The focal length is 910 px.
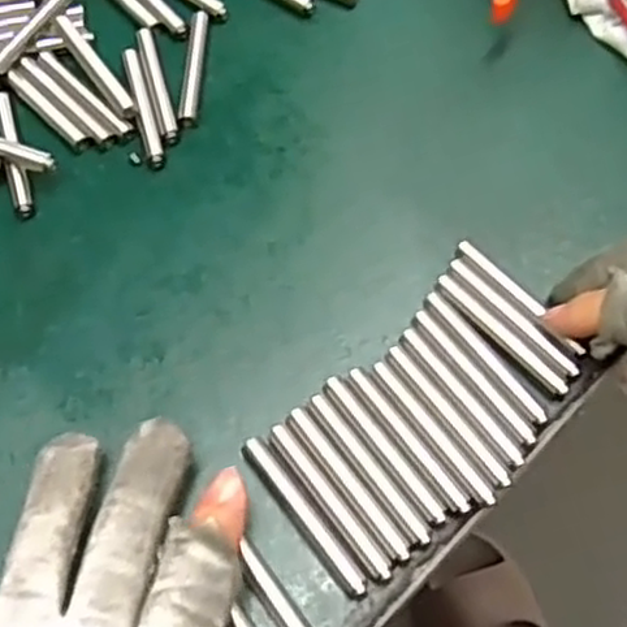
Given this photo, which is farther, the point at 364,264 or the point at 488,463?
the point at 364,264

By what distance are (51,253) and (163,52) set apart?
3.93 inches

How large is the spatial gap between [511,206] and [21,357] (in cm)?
18.8

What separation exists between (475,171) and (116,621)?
0.205m

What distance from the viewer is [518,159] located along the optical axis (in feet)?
1.173

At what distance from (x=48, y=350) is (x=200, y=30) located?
0.153 m

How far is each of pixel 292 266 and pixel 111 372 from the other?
7.4cm

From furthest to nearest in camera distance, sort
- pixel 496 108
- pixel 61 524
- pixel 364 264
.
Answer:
pixel 496 108, pixel 364 264, pixel 61 524

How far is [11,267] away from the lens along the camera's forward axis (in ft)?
1.115

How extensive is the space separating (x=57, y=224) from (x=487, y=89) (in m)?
0.183

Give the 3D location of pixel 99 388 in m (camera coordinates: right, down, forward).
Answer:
(-0.072, 0.025, 0.318)

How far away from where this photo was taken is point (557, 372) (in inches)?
12.17

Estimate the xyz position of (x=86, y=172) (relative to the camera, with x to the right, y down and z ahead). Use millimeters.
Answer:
(-89, -56, 356)

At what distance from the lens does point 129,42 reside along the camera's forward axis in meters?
0.380

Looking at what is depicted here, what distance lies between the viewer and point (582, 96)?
369 mm

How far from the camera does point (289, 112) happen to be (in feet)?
1.214

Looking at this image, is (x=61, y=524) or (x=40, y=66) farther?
(x=40, y=66)

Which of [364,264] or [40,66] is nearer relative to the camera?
[364,264]

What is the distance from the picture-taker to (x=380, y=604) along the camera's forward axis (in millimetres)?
285

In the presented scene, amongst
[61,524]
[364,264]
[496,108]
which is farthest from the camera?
[496,108]

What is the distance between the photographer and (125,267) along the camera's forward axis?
339 mm

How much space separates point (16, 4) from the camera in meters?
0.388

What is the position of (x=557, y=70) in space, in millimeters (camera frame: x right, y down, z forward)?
(105, -104, 377)
